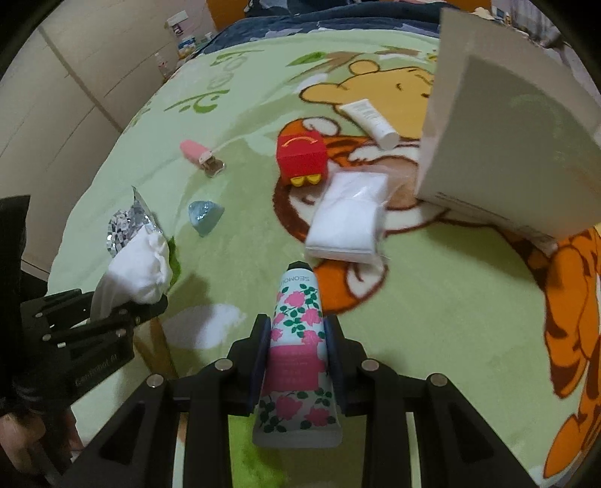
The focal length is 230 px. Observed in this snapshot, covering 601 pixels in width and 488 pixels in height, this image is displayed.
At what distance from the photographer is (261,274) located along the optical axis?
0.22 m

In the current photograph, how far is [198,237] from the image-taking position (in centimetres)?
25.3

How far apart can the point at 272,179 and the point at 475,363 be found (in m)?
0.28

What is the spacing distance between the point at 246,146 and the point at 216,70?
1.482 feet

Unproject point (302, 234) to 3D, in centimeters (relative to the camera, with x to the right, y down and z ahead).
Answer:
(0.6, -2.4, 22.5)

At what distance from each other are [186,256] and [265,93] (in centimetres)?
32.6

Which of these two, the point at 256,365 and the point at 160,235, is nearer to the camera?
the point at 256,365

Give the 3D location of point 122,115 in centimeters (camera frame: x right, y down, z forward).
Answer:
(-98.7, -82.0, 83.6)

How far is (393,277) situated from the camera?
18.6 cm

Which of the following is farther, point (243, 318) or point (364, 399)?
point (243, 318)

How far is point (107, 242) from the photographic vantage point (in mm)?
261

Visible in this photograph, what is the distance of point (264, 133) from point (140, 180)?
236mm

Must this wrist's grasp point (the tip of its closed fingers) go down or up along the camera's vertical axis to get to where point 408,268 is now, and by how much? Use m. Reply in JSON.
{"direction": "up", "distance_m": 0.028}

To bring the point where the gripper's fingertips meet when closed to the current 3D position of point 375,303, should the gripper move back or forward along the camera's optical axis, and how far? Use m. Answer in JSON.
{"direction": "forward", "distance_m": 0.051}

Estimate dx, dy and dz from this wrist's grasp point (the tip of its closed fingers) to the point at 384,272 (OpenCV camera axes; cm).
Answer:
(7.5, -2.5, 6.0)

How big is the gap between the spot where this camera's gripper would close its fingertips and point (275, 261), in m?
0.10

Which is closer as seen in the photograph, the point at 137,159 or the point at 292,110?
the point at 292,110

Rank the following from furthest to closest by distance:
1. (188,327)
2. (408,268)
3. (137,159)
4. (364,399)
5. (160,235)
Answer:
(137,159) → (188,327) → (408,268) → (160,235) → (364,399)

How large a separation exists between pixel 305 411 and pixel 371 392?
0.03m

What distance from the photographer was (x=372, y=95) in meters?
0.28

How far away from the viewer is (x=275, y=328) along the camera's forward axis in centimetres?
11.5

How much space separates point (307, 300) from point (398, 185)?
0.17 meters

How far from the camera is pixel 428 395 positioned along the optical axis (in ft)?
0.20

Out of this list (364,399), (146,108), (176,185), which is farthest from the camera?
(146,108)

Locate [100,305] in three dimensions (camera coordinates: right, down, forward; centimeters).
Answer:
(-15.1, 3.5, 12.7)

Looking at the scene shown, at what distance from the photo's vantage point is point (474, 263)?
0.17m

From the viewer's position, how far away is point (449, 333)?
15.5cm
